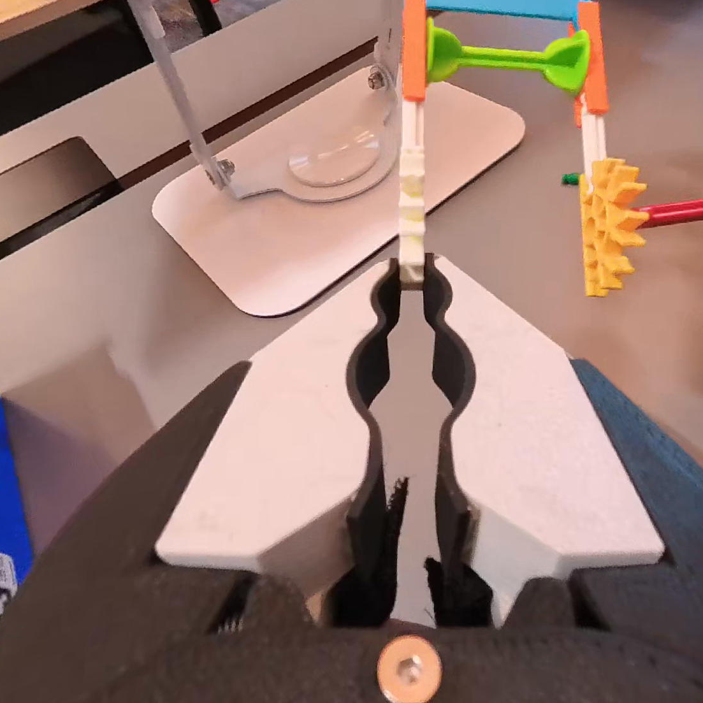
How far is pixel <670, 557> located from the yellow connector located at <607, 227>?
Around 9.0 cm, point to point.

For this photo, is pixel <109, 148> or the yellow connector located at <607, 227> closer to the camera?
The yellow connector located at <607, 227> is closer.

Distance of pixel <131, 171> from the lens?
Depth: 40.5 cm.

